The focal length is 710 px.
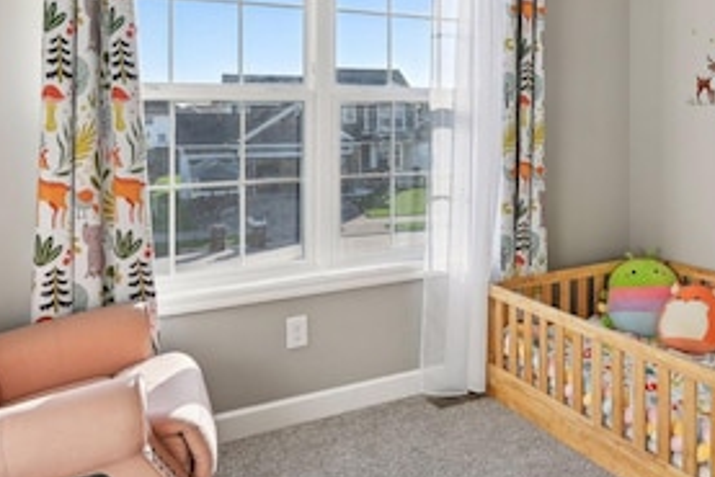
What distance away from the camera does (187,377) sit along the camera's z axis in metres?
2.39

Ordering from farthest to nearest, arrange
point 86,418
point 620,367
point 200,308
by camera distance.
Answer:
point 200,308 > point 620,367 > point 86,418

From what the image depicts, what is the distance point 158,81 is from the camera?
2.77 m

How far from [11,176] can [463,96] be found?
5.45 ft

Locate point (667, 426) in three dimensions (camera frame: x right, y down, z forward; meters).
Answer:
(0.99, 0.59, 2.23)

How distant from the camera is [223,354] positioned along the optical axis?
2.95 m

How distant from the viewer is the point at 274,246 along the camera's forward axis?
307cm

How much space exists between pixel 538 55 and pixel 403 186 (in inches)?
33.8

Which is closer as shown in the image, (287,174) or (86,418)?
(86,418)

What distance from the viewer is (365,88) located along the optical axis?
3035 millimetres

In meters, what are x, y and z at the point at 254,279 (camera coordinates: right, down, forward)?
(-0.37, 0.14, 3.01)

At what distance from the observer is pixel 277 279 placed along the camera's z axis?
2.99 metres

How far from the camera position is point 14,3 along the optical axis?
97.1 inches

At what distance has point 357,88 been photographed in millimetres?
3021

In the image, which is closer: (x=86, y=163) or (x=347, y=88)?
(x=86, y=163)

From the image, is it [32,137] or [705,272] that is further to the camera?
[705,272]

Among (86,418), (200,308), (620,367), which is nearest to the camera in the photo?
(86,418)

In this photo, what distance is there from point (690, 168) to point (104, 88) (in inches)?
97.2

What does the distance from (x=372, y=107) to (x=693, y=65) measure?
1507 mm

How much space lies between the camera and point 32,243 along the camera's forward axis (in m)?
2.63

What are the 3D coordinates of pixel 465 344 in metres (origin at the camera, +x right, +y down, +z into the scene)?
(0.49, 0.45, 3.18)

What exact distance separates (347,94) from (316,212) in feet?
1.68

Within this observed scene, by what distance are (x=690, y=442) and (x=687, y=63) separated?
69.9 inches
